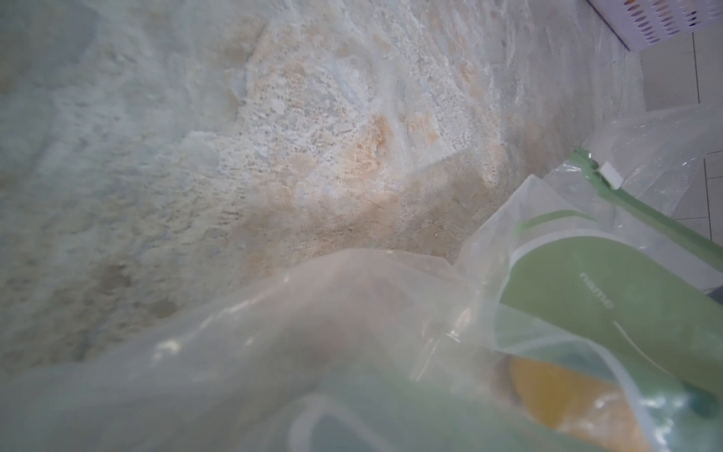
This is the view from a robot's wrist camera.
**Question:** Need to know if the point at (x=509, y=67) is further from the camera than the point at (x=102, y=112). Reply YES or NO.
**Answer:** YES

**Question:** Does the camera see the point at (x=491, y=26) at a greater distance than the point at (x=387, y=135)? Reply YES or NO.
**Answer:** YES

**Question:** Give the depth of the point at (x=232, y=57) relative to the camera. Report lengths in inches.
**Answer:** 3.2 inches

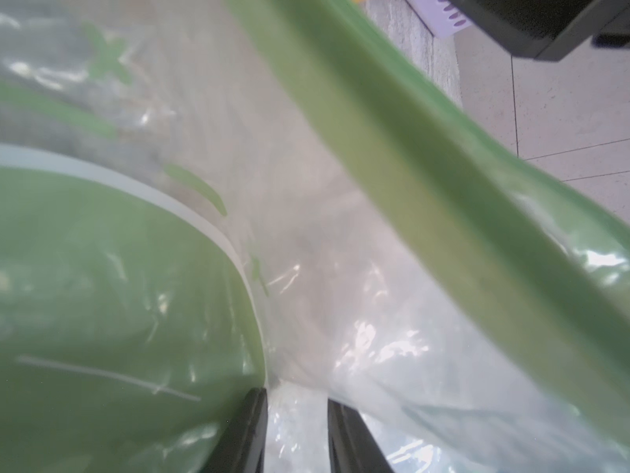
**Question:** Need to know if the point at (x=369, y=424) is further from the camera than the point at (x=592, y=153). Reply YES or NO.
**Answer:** NO

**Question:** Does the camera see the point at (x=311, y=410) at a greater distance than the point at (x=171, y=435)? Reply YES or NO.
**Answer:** YES

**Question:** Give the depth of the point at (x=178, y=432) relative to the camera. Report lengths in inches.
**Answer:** 2.7 inches

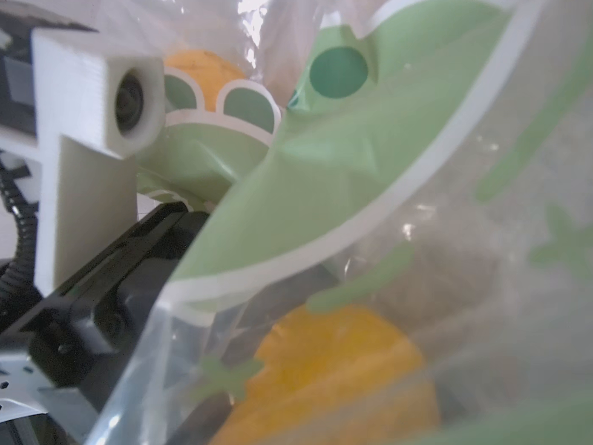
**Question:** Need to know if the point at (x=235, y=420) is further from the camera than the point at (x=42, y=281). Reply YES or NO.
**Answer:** NO

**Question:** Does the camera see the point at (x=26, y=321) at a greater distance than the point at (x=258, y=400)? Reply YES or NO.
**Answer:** YES

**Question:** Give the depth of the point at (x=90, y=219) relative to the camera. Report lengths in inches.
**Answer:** 4.7 inches

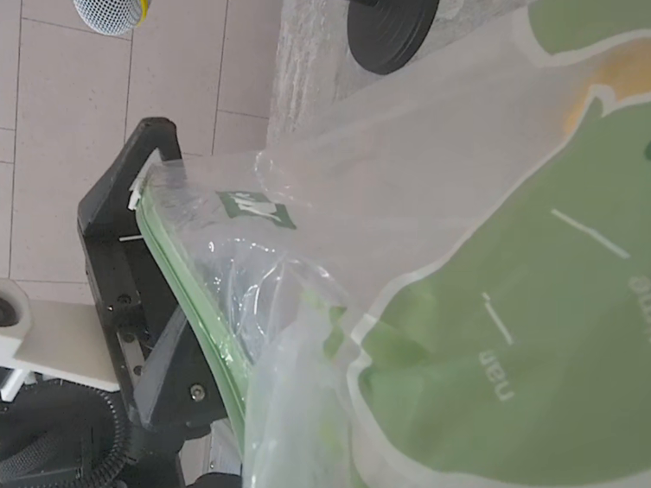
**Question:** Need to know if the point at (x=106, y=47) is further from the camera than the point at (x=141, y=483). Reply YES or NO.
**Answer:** YES

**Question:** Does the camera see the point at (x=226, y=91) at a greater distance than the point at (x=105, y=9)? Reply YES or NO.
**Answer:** YES

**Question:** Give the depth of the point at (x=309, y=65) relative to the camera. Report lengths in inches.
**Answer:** 26.6 inches

